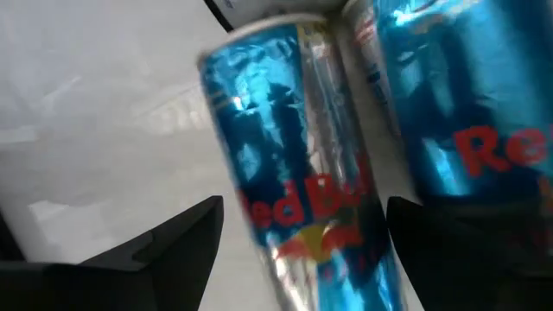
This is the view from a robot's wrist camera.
Current distance from fingertips to the blue-silver Red Bull can at x=467, y=47? Reply in plain English.
From the end effector fingertips to the blue-silver Red Bull can at x=467, y=47 it is 7cm.
